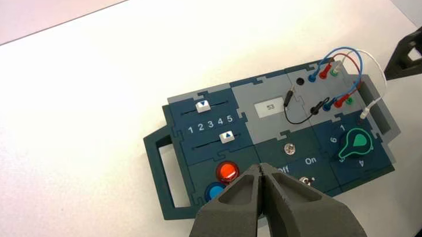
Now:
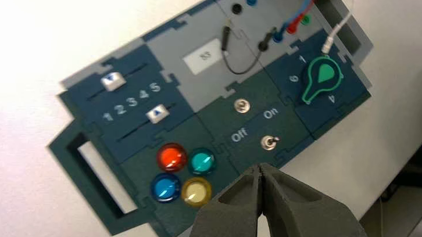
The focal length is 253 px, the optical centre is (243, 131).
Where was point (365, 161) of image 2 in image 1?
[384, 222]
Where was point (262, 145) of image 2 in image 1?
[300, 184]
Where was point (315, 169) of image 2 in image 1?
hidden
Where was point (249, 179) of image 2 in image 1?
on the gripper
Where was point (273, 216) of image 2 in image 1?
on the gripper
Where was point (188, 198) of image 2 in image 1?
hidden
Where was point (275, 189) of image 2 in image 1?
on the gripper
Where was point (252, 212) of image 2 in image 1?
on the gripper
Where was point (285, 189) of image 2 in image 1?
on the gripper
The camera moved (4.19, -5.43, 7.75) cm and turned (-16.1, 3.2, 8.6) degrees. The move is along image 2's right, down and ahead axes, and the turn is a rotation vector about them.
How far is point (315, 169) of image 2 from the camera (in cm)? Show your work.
Match in image 1: hidden, so can't triangulate
Depth: about 39.4 cm
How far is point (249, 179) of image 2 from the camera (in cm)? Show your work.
Match in image 1: it moves with the camera, so can't triangulate
Depth: about 11.2 cm
